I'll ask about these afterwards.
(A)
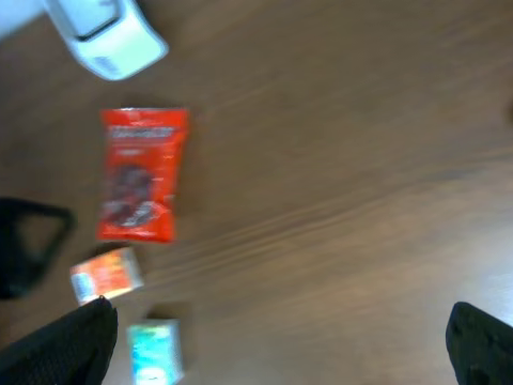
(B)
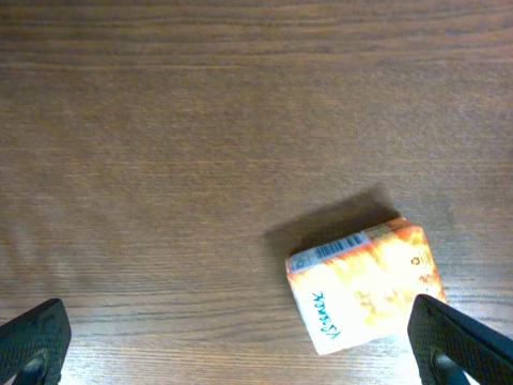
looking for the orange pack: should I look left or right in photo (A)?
left

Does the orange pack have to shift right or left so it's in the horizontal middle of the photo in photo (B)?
left

